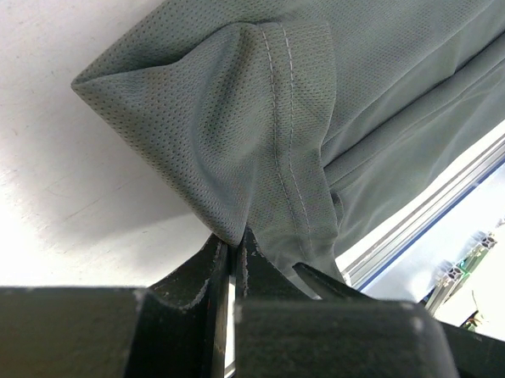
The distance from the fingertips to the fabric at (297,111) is 2.3in.
